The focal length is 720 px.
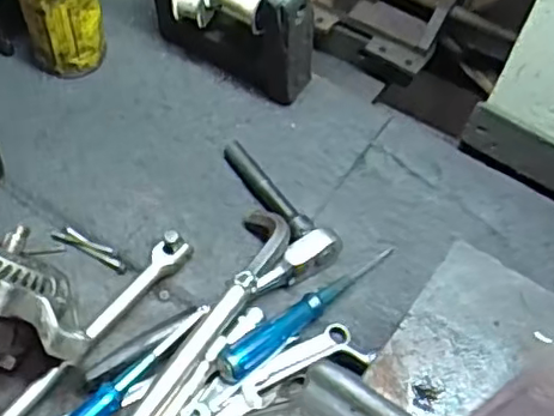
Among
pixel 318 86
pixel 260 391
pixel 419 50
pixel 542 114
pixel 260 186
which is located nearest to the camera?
pixel 260 391

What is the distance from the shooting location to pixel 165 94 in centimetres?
74.8

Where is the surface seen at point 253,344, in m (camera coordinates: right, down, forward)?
(-0.019, 0.107, 0.559)

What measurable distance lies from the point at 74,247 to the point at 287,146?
230 millimetres

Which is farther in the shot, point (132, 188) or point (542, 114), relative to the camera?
point (542, 114)

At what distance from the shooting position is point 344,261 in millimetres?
653

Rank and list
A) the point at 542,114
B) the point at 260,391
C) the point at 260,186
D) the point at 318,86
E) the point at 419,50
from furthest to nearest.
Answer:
the point at 419,50 > the point at 542,114 > the point at 318,86 > the point at 260,186 > the point at 260,391

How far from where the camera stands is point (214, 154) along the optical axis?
710 millimetres

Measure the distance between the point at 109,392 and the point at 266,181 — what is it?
245mm

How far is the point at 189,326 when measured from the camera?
1.850 ft

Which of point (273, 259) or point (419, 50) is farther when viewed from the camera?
point (419, 50)

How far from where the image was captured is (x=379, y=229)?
68.5cm

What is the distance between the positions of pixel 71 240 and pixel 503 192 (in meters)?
0.410

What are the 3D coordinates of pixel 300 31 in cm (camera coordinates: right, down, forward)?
(2.1, -15.8, 66.6)

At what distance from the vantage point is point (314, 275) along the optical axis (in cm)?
63.2

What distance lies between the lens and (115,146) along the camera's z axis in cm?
70.6

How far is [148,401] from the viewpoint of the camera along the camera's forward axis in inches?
21.08

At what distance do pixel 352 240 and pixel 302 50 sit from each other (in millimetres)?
184

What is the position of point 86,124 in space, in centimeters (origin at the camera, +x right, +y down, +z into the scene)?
(-19.1, -8.4, 71.8)

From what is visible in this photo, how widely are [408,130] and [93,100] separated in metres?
0.318

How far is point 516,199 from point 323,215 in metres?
0.183

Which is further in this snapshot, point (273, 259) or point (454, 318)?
point (273, 259)

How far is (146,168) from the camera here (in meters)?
0.696
